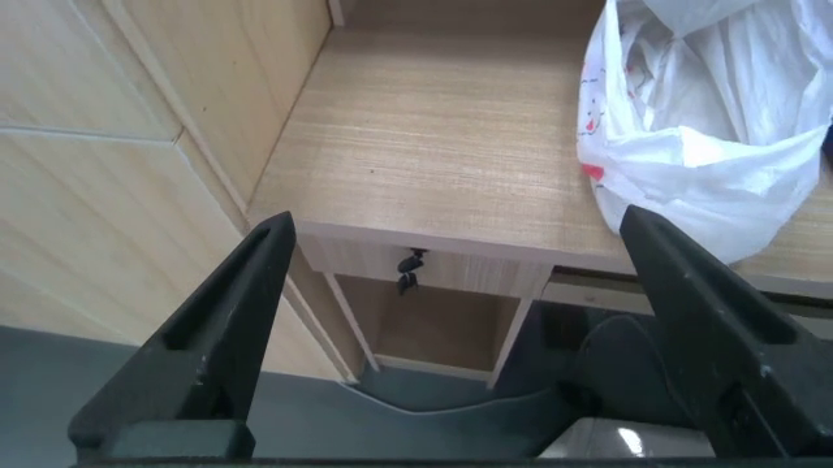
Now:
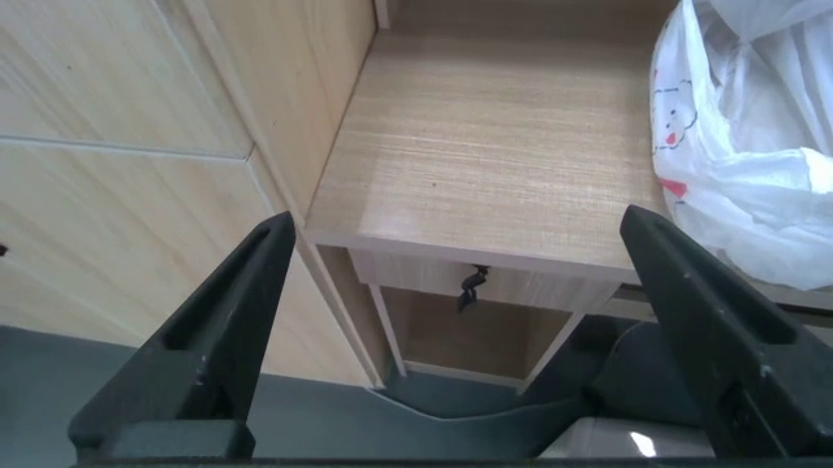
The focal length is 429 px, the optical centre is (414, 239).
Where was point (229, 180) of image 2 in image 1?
[163, 163]
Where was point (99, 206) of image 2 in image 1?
[48, 191]
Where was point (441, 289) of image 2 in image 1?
[386, 274]
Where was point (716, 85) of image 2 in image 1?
[647, 77]
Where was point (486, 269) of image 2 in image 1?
[421, 252]
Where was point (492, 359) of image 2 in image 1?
[462, 353]
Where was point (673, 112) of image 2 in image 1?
[594, 100]
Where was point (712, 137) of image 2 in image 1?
[616, 120]
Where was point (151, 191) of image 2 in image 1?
[94, 176]
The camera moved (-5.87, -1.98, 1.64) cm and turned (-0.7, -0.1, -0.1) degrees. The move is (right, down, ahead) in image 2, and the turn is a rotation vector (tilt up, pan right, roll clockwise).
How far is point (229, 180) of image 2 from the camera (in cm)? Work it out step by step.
Match in image 1: (163, 163)
Lens distortion: small
With the camera's turn undone = (163, 163) rotated by (0.7, 0.1, 0.1) degrees = (164, 157)
Parallax in x = 164 - 229 = -65 px
Pixels from centre = 164 - 414 = -250 px
Depth = (focal length · move right - pixels from centre · move ahead) / parallax = (429 · (-5.87) - (-250) · 1.64) / (-65) = (-2518.23 - (-410)) / (-65) = -2108.23 / (-65) = 32.4 cm
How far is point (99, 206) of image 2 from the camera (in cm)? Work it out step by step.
Match in image 1: (48, 191)
Lens distortion: small
With the camera's turn undone = (48, 191) rotated by (0.7, 0.1, 0.1) degrees = (49, 185)
Parallax in x = 49 - 99 = -50 px
Pixels from centre = 49 - 414 = -365 px
Depth = (focal length · move right - pixels from centre · move ahead) / parallax = (429 · (-5.87) - (-365) · 1.64) / (-50) = (-2518.23 - (-598.6)) / (-50) = -1919.63 / (-50) = 38.4 cm
